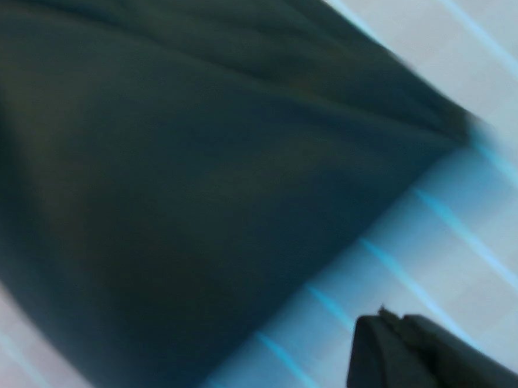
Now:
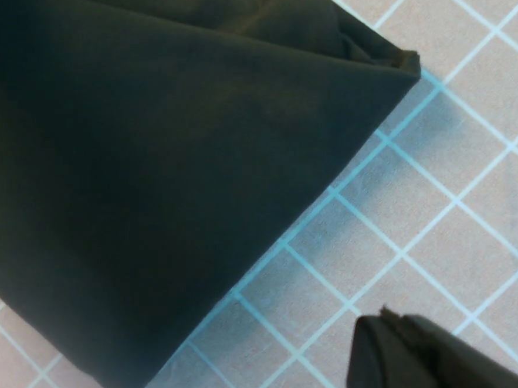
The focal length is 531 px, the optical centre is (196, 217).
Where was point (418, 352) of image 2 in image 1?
on the gripper
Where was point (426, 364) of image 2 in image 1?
on the gripper
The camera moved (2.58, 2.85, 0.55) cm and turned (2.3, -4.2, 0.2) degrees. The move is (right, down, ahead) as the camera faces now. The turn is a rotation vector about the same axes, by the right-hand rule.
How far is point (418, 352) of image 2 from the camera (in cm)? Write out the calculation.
In image 1: it moves with the camera, so can't triangulate
Depth by eye ≈ 9.3 cm
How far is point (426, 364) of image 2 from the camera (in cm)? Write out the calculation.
In image 1: it moves with the camera, so can't triangulate
Depth by eye ≈ 9.1 cm
